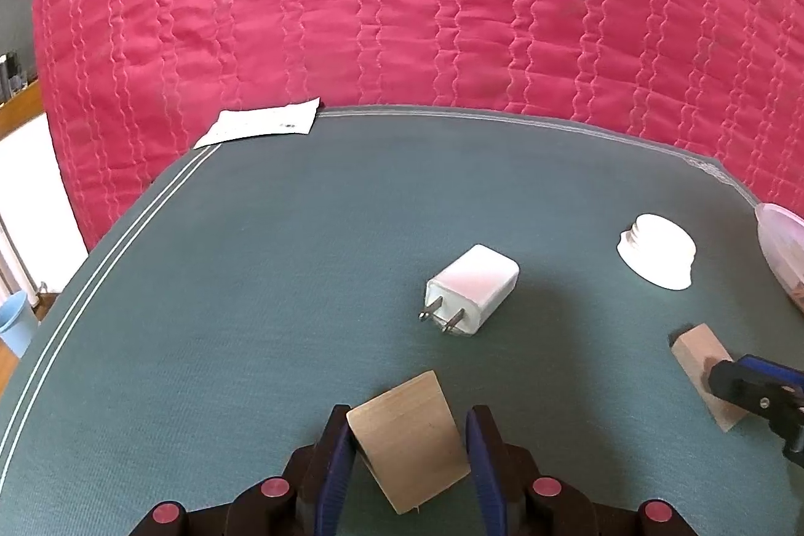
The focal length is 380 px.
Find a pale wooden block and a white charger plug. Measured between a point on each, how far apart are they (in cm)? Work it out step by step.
Pale wooden block: at (406, 435), depth ~ 10.7 cm
White charger plug: at (472, 287), depth ~ 17.7 cm
Offset across the image ~ 5.6 cm
Depth offset = 17.7 - 10.7 = 7.0 cm
Straight-line distance = sqrt(offset across the image**2 + depth offset**2) = sqrt(5.6**2 + 7.0**2) = 9.0 cm
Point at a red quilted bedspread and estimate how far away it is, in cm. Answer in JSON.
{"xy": [229, 18], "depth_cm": 34.6}
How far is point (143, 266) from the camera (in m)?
0.22
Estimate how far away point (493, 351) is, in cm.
17.8
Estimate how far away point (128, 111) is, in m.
0.41
